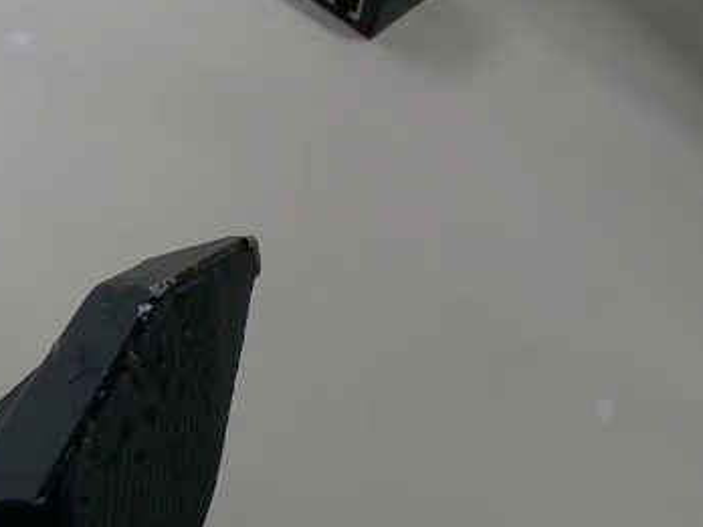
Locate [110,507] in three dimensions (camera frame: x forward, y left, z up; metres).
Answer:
(0.066, 0.019, -0.019)

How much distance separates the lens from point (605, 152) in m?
0.256

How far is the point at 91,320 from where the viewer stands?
7.5cm

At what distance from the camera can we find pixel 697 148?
26.7 cm

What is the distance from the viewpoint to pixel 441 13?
0.277 meters

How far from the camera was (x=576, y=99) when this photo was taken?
10.52 inches

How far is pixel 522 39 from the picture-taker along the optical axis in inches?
10.95

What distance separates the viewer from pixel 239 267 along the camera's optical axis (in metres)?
0.100

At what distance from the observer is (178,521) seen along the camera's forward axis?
0.079m

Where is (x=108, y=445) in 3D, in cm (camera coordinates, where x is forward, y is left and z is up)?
(6.6, 1.9, -1.4)

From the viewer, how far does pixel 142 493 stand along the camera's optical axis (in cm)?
7.2

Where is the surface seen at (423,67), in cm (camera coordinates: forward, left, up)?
(26.1, -2.4, 6.5)
